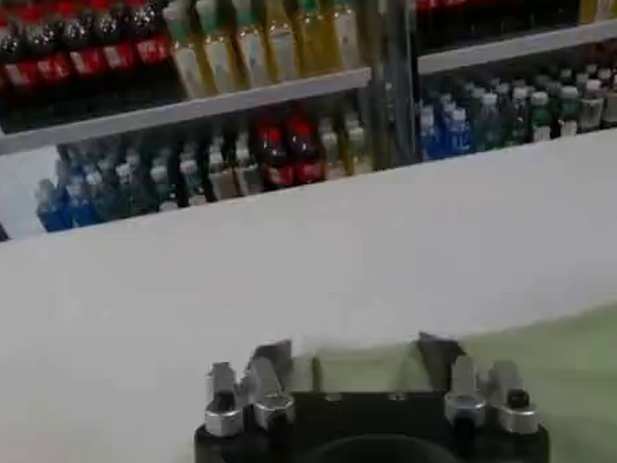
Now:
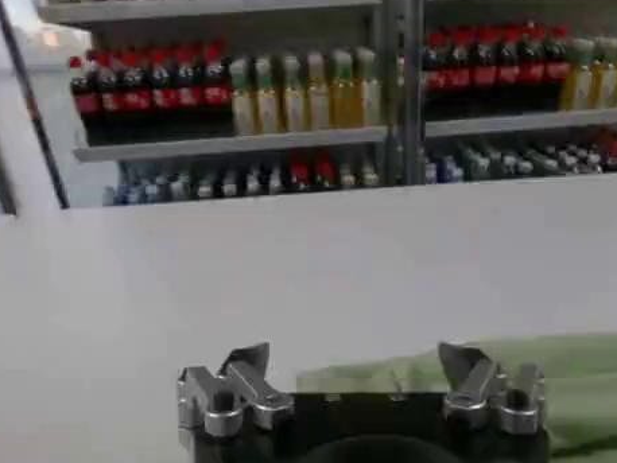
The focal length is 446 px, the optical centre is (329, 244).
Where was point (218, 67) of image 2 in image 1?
[149, 14]
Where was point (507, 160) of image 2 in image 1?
[517, 93]
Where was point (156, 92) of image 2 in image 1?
[74, 54]
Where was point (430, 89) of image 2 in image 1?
[419, 12]
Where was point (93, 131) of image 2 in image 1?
[4, 113]
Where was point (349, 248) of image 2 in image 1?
[343, 311]
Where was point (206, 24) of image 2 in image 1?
out of view
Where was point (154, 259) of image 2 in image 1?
[6, 369]
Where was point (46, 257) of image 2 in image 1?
out of view
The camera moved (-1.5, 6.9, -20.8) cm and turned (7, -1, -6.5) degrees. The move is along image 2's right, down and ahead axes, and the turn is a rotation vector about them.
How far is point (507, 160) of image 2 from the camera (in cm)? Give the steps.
Same point in image 1: (517, 93)
Lens distortion: small
Without the rotation = (517, 93) rotated by (-7, 1, 6.5) degrees = (533, 172)
Shift in x = 533 − 507 = 26 px
Pixels from centre = 533 − 329 = 204 px
Depth = (focal length × move right − pixels from centre × move ahead) / shift = (446 × (-1.5) − 204 × (-20.8)) / 26 = (-669 − (-4243.2)) / 26 = 3574.2 / 26 = 137.5 cm
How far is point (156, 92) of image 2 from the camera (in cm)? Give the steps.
Same point in image 1: (74, 54)
Lens distortion: small
Without the rotation = (74, 54) rotated by (-7, 1, 6.5) degrees = (114, 92)
Shift in x = 114 − 156 = -42 px
Pixels from centre = 114 − 329 = -215 px
Depth = (focal length × move right − pixels from centre × move ahead) / shift = (446 × (-1.5) − (-215) × (-20.8)) / (-42) = (-669 − 4472) / (-42) = -5141 / (-42) = 122.4 cm
